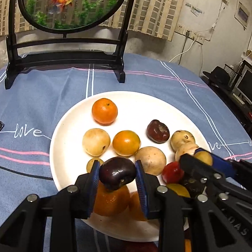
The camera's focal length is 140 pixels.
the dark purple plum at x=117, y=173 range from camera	10.0 cm.
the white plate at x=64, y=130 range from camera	17.9 cm.
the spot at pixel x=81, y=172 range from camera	16.5 cm.
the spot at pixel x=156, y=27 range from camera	74.6 cm.
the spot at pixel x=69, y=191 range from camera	7.2 cm.
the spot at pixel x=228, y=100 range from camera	88.7 cm.
